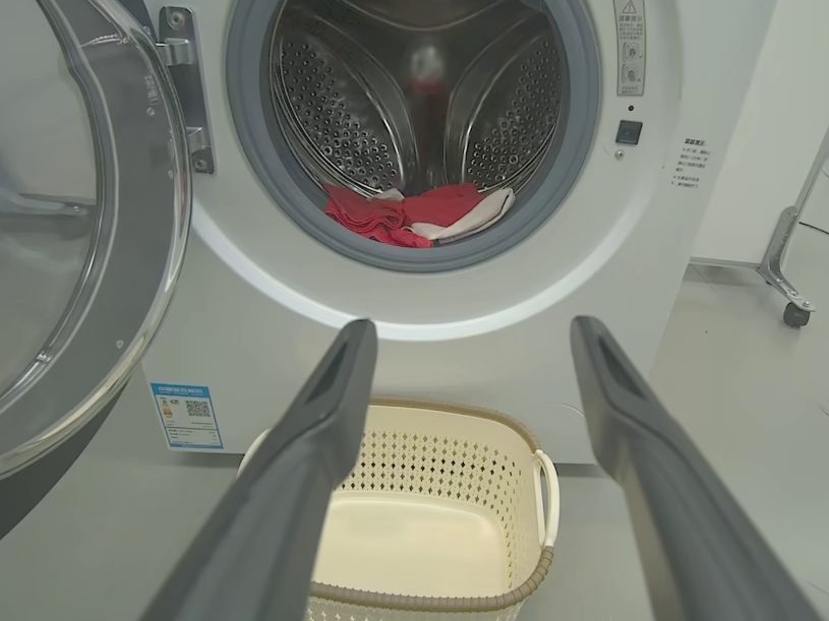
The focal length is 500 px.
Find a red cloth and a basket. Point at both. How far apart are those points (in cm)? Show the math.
Red cloth: at (375, 218), depth ≈ 51.2 cm
Basket: at (438, 528), depth ≈ 57.5 cm
Gap across the image ≈ 35.8 cm
Depth gap = 57.5 - 51.2 = 6.3 cm
Straight-line distance = √(gap across the image² + depth gap²) = √(35.8² + 6.3²) = 36.4 cm
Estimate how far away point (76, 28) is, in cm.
26.0
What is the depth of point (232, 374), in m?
0.557
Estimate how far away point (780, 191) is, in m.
1.147
